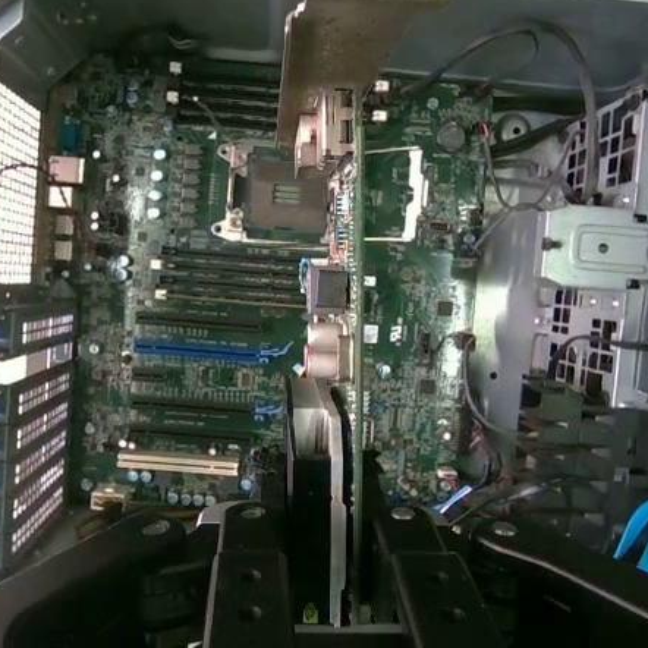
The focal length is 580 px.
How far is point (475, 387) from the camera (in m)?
0.435
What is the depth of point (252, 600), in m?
0.078
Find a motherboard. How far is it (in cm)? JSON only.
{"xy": [191, 245], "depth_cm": 41.4}
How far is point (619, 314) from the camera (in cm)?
35.0
